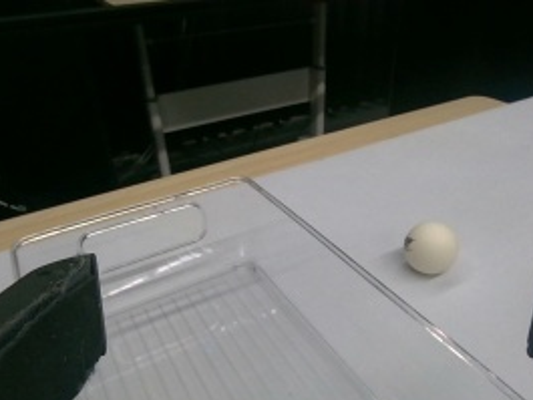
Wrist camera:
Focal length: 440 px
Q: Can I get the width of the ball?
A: About 4.0 centimetres across.
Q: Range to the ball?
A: I'd say 32.3 centimetres.
